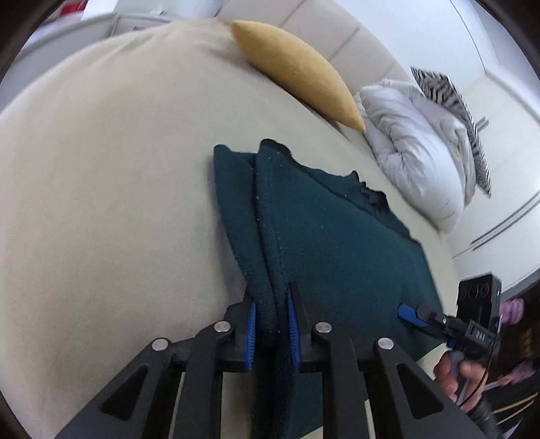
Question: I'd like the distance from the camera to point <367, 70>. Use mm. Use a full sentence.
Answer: The range from the camera to point <367, 70> is 1062 mm.

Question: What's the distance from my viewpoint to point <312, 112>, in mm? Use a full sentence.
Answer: In camera coordinates, point <312, 112> has a depth of 440 mm.

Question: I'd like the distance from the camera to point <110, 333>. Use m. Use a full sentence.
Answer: Point <110, 333> appears at a camera distance of 0.072 m.

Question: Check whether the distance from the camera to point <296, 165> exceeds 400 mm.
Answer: no

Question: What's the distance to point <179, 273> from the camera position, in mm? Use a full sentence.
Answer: Relative to the camera, point <179, 273> sits at a depth of 111 mm.

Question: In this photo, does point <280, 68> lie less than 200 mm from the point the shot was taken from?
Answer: no

